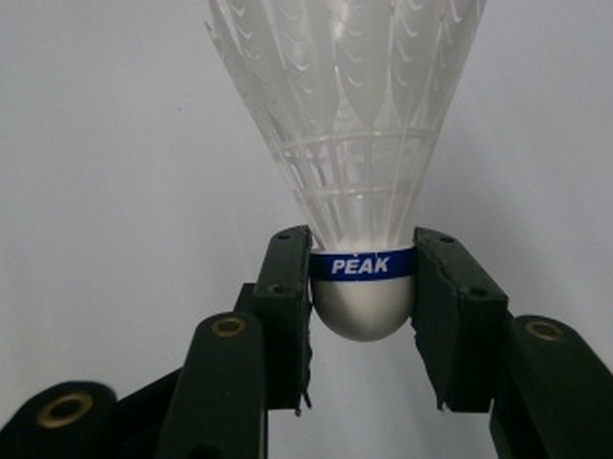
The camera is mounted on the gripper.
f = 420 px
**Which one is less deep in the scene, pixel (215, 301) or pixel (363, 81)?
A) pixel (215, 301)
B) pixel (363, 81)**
B) pixel (363, 81)

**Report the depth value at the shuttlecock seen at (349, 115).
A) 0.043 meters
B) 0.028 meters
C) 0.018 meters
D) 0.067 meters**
D) 0.067 meters

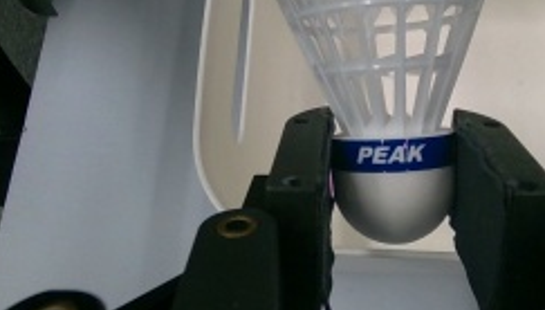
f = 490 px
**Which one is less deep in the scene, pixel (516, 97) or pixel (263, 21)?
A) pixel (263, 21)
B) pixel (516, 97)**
A) pixel (263, 21)

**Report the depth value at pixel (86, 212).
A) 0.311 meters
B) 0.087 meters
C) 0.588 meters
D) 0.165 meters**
A) 0.311 meters

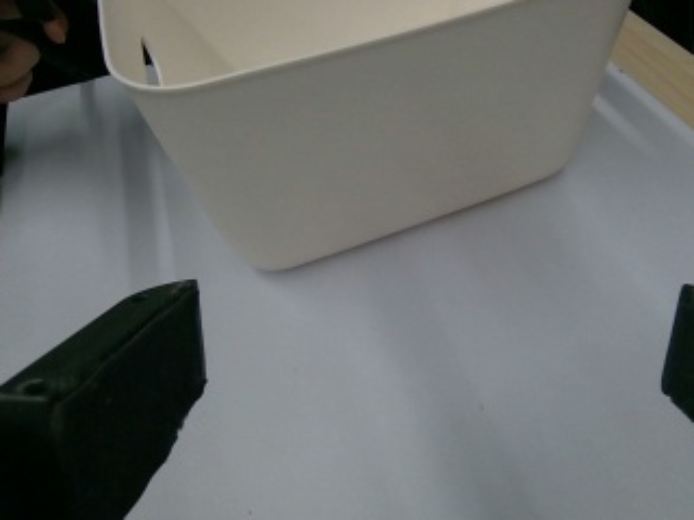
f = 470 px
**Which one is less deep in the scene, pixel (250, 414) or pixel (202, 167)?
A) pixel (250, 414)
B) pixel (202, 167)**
B) pixel (202, 167)

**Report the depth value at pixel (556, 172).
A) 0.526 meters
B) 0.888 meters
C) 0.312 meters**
C) 0.312 meters

